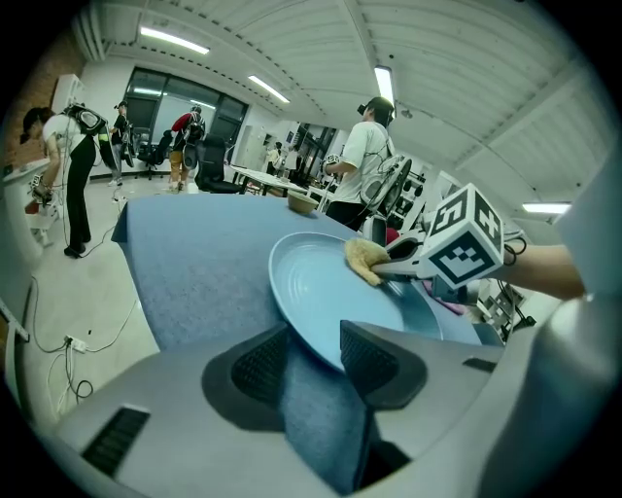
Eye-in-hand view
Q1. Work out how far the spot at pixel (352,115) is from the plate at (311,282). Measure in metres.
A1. 4.379 m.

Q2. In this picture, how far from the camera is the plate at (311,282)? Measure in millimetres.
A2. 184 mm.

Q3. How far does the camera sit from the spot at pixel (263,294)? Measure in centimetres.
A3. 15.1 cm.

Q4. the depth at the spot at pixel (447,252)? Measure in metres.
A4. 0.110 m.

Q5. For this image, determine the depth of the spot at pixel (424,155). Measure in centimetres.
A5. 265.4 cm.

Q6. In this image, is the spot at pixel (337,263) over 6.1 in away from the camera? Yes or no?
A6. Yes.

